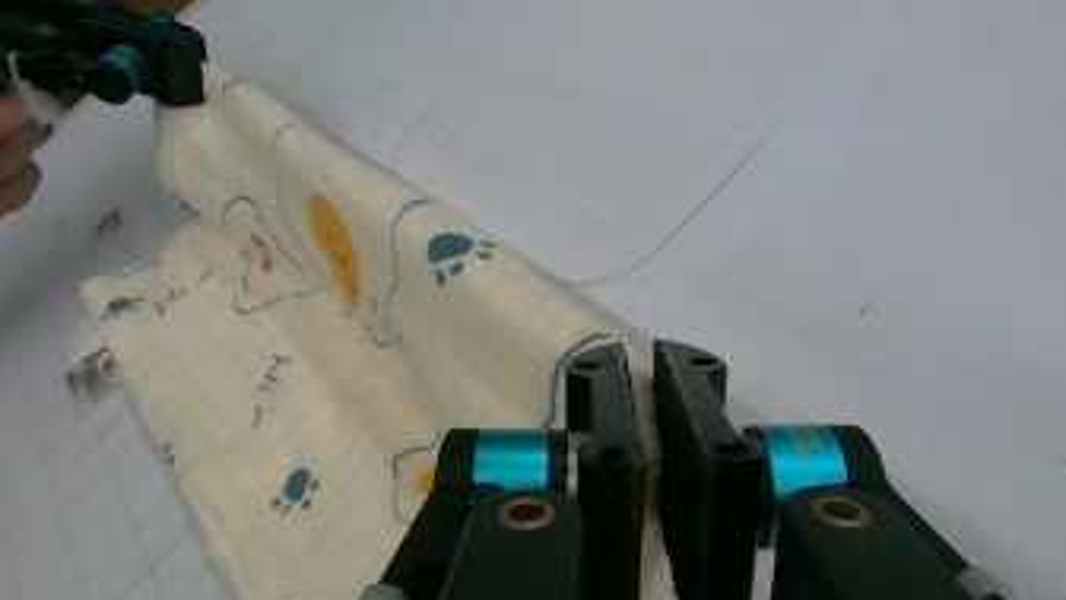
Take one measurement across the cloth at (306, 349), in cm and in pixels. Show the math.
True size ~ 12.3 cm
Opposite edges: (197, 518), (412, 189)
Apparent size = sqrt((412 - 197)**2 + (518 - 189)**2) = 393 px
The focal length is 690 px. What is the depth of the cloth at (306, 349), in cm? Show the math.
Depth = focal length * true size / apparent size = 690 * 12.3 / 393 = 21.6 cm
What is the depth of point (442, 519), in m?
0.079
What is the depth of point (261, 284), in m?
0.268
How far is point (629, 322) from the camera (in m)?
0.192
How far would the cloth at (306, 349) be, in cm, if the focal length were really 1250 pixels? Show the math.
Depth = focal length * true size / apparent size = 1250 * 12.3 / 393 = 39.1 cm
